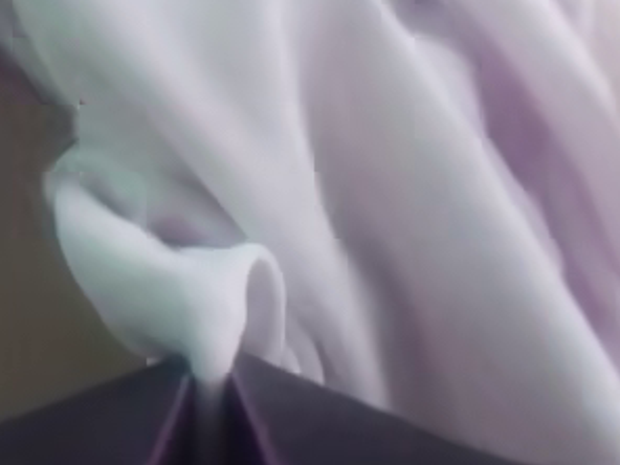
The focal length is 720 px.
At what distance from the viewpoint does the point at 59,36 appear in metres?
0.124

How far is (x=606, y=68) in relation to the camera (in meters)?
0.303

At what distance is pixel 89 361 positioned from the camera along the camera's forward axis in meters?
0.196

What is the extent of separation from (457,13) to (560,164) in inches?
2.58

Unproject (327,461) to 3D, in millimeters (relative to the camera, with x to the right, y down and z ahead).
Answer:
(2, 19, 59)

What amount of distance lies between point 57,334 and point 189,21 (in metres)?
0.110

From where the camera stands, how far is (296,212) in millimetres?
124

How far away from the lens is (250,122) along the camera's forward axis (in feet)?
0.406

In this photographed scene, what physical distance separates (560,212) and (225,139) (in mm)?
145

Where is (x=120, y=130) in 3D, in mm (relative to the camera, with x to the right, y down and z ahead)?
(-33, -18, 122)

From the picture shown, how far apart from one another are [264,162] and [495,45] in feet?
0.490

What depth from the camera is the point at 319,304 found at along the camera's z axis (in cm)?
12.6

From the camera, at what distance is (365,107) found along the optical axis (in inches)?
5.57

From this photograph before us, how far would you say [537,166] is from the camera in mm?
233

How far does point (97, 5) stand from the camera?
4.76 inches

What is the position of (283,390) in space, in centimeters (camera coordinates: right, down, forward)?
(-0.3, 1.8, 8.2)
